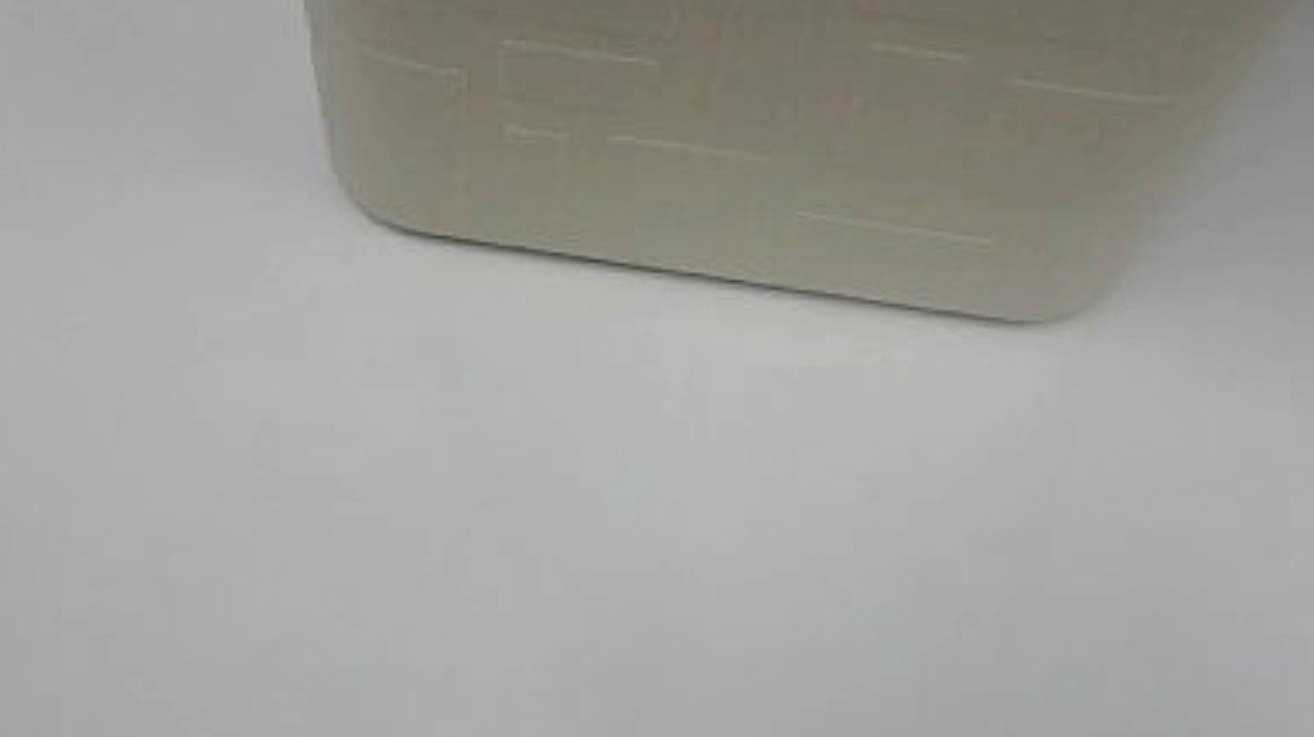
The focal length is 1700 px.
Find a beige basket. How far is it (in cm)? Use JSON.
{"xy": [854, 42], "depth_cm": 37.6}
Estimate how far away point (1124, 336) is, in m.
0.465
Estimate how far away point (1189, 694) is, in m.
0.406
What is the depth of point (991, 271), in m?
0.440
